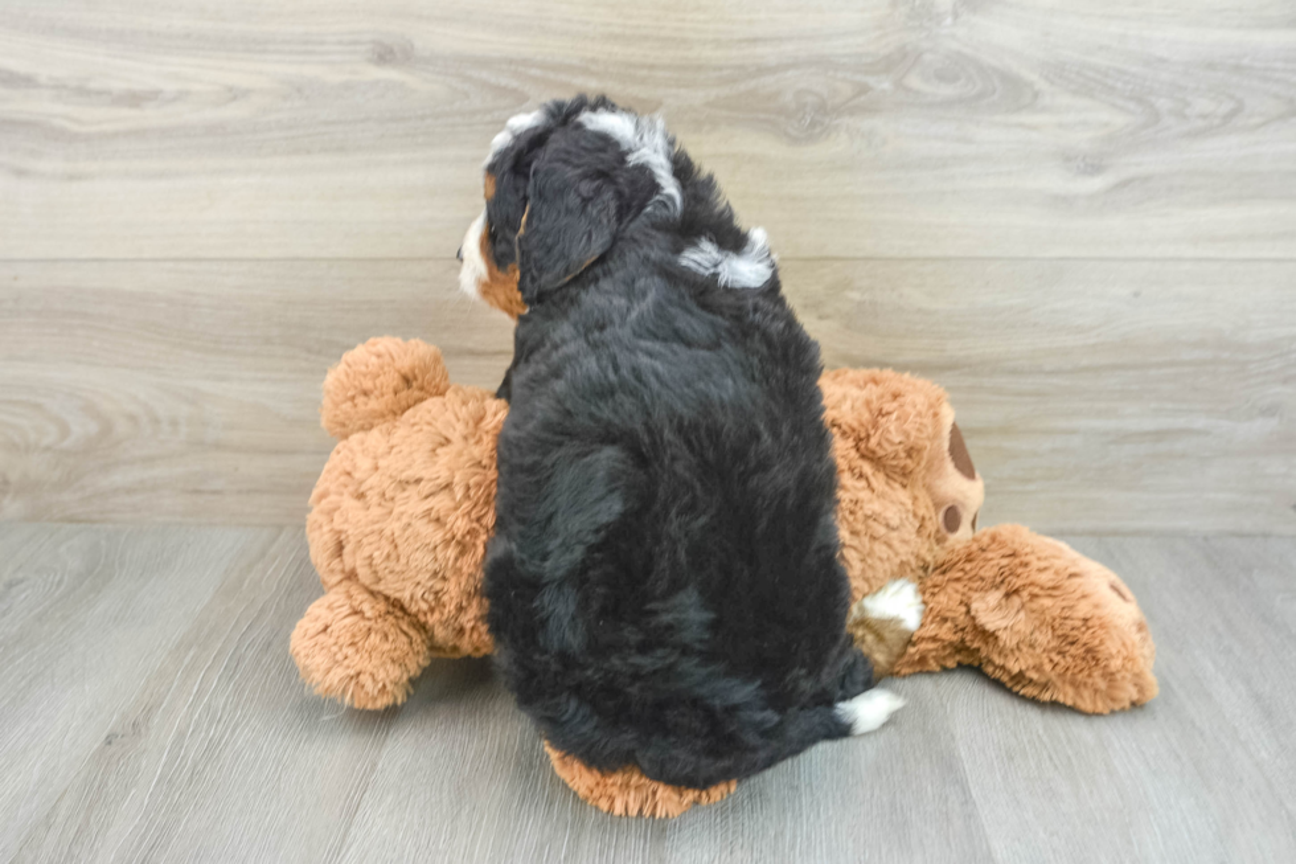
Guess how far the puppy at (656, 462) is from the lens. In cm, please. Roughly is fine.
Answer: 49
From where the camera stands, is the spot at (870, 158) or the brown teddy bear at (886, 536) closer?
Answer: brown teddy bear at (886, 536)
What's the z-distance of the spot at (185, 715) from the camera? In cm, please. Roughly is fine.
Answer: 60
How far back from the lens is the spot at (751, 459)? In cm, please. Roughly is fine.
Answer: 49
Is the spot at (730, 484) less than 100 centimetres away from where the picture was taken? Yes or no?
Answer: yes
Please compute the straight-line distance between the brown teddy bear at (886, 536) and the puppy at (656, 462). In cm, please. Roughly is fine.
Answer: 16
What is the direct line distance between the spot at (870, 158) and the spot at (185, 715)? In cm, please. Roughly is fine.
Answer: 53
